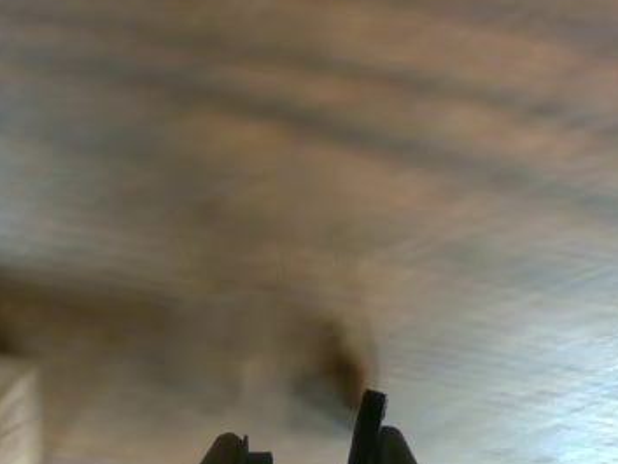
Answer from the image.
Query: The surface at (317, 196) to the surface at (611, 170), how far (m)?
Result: 0.045 m
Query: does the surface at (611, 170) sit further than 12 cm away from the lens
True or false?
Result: False
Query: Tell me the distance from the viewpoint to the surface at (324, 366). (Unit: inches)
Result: 3.9 in
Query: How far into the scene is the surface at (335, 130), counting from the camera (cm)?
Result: 8.8 cm
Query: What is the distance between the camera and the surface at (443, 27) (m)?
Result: 0.084 m
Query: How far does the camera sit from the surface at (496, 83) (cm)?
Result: 8.6 cm
